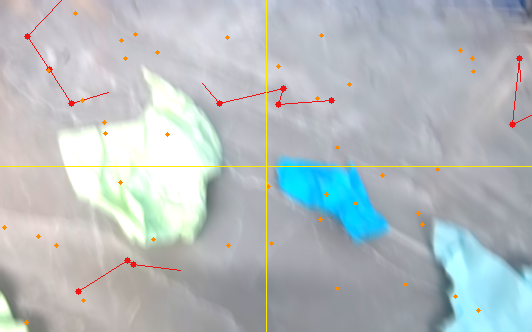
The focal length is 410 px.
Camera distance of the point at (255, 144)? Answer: 28.9 cm
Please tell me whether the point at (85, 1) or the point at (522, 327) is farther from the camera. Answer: the point at (85, 1)
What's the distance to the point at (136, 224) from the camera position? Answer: 19.3 cm
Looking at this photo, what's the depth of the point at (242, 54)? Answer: 34.6 cm
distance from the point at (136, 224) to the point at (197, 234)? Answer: 5.2 cm
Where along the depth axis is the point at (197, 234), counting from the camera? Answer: 23.8 cm
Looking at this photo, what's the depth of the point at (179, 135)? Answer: 23.5 cm
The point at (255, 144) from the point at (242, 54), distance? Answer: 9.2 cm
